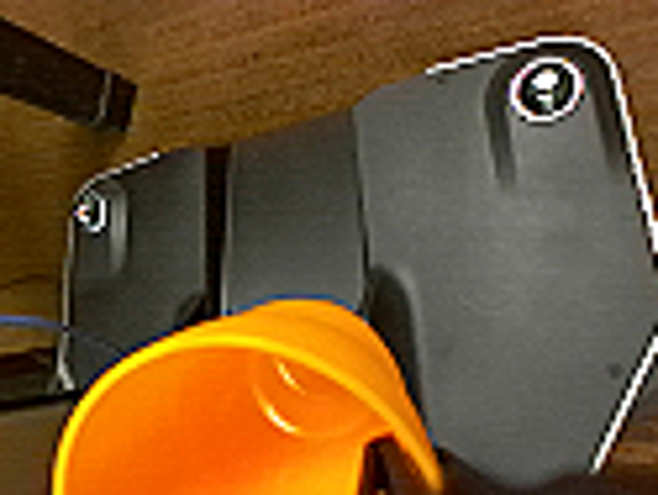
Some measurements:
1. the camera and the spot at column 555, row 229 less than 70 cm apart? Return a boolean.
true
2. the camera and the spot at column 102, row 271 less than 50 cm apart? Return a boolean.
false
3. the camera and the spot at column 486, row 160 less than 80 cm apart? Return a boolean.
true
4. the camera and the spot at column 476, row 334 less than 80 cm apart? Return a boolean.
true
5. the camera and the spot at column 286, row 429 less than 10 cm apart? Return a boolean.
false
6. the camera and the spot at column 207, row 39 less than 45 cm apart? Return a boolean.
false
